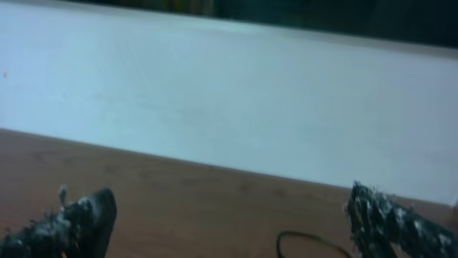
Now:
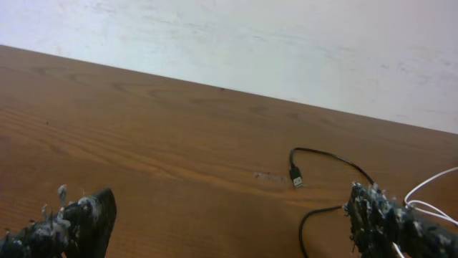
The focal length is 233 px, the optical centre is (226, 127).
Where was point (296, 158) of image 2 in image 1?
[283, 246]
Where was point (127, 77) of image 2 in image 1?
[120, 157]
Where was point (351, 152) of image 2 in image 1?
[337, 232]
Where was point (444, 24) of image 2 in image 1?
[402, 108]
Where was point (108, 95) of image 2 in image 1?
[101, 180]
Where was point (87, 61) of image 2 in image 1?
[84, 142]
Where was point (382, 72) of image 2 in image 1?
[358, 148]
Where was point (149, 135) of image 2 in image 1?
[139, 224]
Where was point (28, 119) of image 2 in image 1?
[19, 213]
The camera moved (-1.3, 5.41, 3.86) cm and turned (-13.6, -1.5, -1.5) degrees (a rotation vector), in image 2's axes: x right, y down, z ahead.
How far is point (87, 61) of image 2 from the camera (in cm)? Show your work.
Match in image 1: (84, 142)
Lens distortion: small
With the camera's turn undone = (84, 142) rotated by (13.6, 1.5, 1.5) degrees = (91, 83)
Parallax in y = 83 − 61 = 22 px
Pixels from centre = 83 − 127 = -44 px
Depth = (focal length × move down − pixels from centre × move ahead) ÷ parallax = (233 × 5.41 − (-44) × 3.86) ÷ 22 = (1260.53 − (-169.84)) ÷ 22 = 1430.37 ÷ 22 = 65.0 cm
